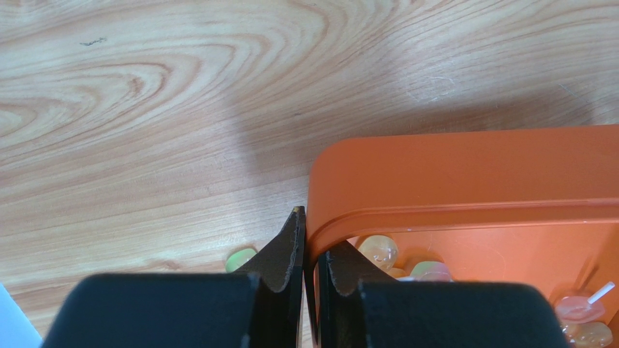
- deeper of point (478, 148) and point (243, 175): point (243, 175)
- depth of point (126, 85) (cm): 16.5
- point-to-point distance point (11, 186)–point (588, 92) (cm): 33.6
- camera range to point (508, 276) (cm): 18.0
- camera range to point (588, 92) (cm): 17.3
